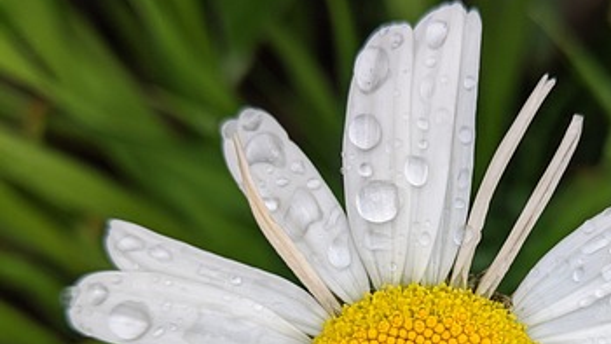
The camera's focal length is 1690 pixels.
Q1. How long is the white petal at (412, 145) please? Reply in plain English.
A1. The maximum extent of the white petal at (412, 145) is roughly 0.8 in.

